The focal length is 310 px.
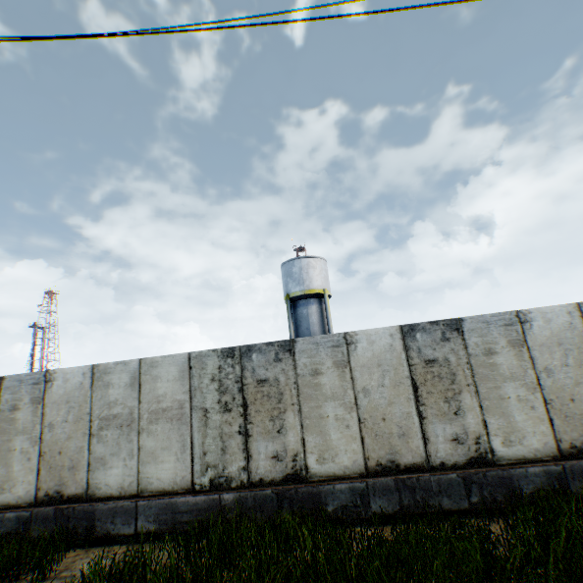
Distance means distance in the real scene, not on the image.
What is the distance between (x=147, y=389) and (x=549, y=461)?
27.8ft

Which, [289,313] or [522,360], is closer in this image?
[522,360]

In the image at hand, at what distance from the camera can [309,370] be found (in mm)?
6932

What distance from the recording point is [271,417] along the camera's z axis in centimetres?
679

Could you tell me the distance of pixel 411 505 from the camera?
5.96 m

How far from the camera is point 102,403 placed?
7.41m

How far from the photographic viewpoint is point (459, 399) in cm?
634

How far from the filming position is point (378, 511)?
19.7ft

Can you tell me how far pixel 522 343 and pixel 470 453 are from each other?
2.53m

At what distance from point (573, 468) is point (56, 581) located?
956 cm

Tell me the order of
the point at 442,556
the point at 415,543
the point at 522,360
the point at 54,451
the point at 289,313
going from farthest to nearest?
the point at 289,313, the point at 54,451, the point at 522,360, the point at 415,543, the point at 442,556

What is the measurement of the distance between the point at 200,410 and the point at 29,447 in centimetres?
417

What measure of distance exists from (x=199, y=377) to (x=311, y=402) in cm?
263

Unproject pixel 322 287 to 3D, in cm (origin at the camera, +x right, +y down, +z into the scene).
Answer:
(257, -28, 2589)

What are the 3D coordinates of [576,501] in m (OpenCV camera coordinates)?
(4.59, 3.38, 4.87)

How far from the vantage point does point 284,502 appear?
6.30 meters

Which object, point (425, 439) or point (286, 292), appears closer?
point (425, 439)

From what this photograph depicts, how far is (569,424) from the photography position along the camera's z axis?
5955 millimetres

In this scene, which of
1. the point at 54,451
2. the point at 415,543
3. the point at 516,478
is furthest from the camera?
the point at 54,451

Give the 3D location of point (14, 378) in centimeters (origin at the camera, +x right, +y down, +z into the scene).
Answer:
(-685, 218, 791)

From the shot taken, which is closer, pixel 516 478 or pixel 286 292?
pixel 516 478

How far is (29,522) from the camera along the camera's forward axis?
6.92m

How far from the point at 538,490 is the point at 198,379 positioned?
714 centimetres
